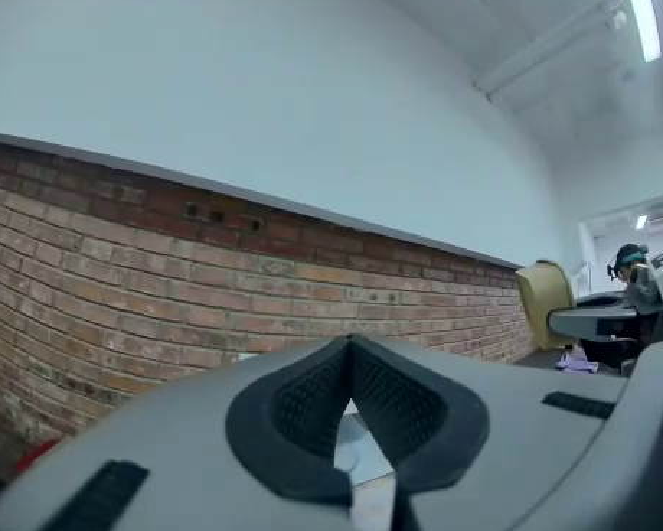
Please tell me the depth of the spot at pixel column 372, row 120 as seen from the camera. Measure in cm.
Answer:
70.1 centimetres
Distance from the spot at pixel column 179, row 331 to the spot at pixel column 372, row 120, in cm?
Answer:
95.5 centimetres
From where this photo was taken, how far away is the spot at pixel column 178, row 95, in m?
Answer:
0.437 metres
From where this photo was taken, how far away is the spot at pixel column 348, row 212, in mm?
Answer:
629 millimetres
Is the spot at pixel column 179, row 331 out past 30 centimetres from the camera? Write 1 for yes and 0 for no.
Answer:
1
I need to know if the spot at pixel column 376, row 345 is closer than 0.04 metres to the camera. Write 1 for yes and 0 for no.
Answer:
0
